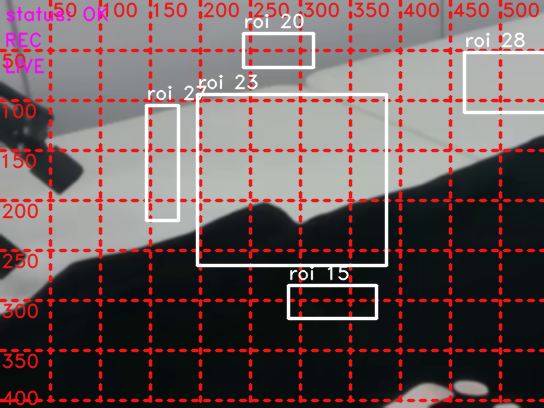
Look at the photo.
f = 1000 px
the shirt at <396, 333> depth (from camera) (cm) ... 45
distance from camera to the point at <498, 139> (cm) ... 67
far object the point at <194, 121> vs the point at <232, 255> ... point at <194, 121>
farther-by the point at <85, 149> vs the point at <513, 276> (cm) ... 24
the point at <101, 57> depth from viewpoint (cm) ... 84
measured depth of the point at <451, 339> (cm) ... 44
